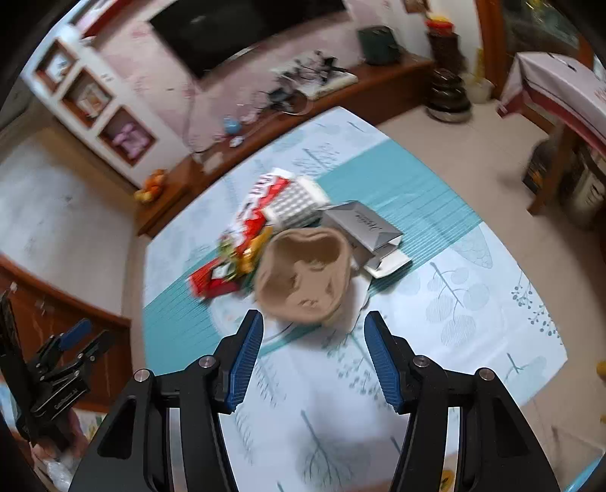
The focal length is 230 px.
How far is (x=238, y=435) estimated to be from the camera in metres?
0.25

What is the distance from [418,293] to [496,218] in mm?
975

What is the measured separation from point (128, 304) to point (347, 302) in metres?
2.38

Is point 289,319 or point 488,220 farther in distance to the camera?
point 488,220

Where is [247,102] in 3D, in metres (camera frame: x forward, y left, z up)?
(1.266, 0.440, 1.054)

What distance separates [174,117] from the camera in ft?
3.67

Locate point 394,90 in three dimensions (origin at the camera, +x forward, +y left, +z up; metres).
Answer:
(1.154, -0.532, 1.098)

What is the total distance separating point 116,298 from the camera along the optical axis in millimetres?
1668

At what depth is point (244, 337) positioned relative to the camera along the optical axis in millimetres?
92

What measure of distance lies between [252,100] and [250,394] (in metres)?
1.63

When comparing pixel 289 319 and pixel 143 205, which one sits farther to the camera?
pixel 143 205

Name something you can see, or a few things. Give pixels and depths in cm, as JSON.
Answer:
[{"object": "red wrapper", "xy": [214, 284], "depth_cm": 33.6}, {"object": "brown pulp cup carrier", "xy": [303, 280], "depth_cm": 27.6}, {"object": "grey box", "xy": [364, 227], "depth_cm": 27.2}]

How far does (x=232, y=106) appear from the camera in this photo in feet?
4.09

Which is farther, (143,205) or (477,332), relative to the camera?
(143,205)

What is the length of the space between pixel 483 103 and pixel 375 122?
0.98 metres

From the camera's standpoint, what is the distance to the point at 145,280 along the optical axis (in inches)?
19.83

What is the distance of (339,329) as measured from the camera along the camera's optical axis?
0.27 m

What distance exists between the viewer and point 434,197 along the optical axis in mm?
289
